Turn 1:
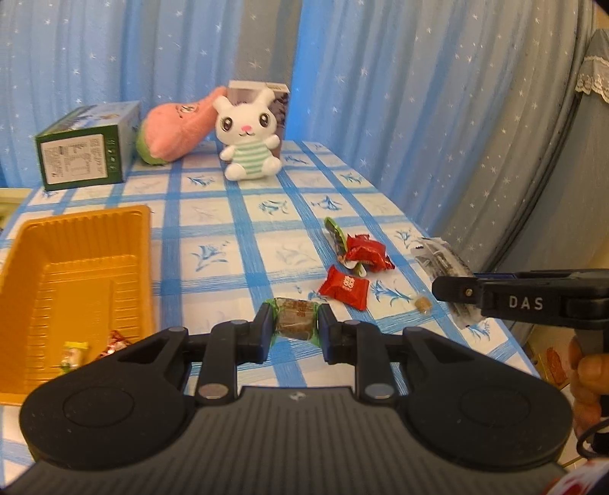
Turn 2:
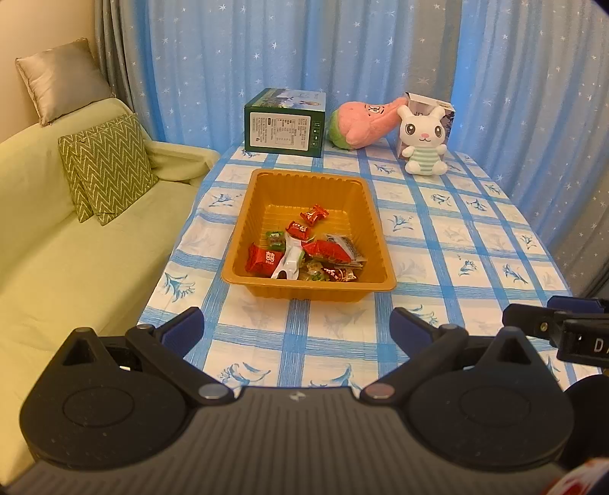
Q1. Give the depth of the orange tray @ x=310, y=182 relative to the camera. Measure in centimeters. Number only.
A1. 52.8

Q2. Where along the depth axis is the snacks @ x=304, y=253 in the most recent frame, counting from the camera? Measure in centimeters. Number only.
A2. 42.7

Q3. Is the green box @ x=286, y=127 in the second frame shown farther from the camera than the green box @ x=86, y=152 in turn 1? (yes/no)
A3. yes

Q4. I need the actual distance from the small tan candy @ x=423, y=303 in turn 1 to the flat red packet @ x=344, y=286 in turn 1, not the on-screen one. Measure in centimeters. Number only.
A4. 12.4

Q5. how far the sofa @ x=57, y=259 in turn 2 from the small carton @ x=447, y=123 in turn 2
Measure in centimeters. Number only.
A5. 142.5

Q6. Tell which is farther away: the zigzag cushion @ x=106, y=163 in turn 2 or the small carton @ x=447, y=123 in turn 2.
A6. zigzag cushion

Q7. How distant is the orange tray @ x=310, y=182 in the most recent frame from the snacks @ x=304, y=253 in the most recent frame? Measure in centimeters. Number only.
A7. 16.3

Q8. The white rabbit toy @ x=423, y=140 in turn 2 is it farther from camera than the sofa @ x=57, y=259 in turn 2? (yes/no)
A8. no

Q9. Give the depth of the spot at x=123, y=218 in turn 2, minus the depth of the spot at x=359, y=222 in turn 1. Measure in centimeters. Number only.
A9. 49.7

